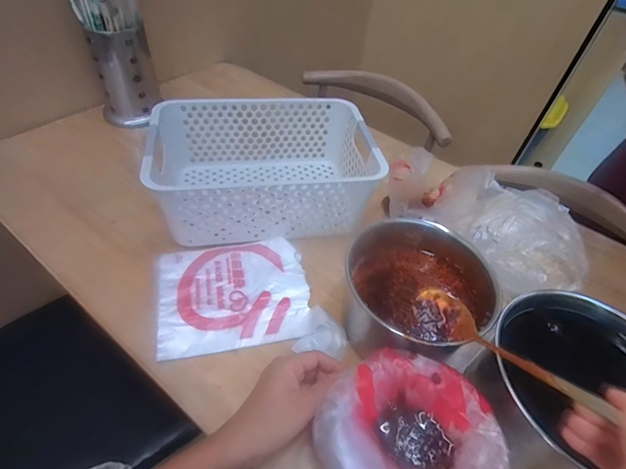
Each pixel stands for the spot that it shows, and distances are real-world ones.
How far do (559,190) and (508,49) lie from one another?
0.735m

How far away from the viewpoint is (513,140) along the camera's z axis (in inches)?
50.47

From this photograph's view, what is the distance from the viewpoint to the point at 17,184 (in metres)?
0.642

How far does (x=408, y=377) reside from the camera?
1.115 feet

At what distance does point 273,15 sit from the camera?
1065 mm

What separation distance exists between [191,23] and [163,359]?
80.6 cm

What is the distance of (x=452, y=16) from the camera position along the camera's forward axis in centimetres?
121.7

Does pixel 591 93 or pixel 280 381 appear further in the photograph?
pixel 591 93

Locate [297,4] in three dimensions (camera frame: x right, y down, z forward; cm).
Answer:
(-4.7, -69.6, 109.9)

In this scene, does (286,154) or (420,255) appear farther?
(286,154)

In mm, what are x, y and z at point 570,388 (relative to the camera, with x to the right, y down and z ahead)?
(174, 104, 250)

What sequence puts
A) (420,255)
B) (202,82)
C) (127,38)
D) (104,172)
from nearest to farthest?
(420,255)
(127,38)
(104,172)
(202,82)

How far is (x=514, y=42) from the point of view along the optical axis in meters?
1.188

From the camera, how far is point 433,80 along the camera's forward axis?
132.5cm

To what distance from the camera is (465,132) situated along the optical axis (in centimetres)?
135.7

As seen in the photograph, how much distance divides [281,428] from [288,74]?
1.131 metres

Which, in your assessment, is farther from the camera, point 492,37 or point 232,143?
point 492,37

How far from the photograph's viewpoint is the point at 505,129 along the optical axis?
50.80 inches

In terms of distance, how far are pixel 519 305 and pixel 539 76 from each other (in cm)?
113.5

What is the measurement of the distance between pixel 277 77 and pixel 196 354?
1.005 m

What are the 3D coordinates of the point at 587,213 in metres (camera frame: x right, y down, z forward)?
(0.509, -0.040, 0.683)

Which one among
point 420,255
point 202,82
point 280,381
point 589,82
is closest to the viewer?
point 280,381

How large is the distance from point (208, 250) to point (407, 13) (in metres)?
1.159
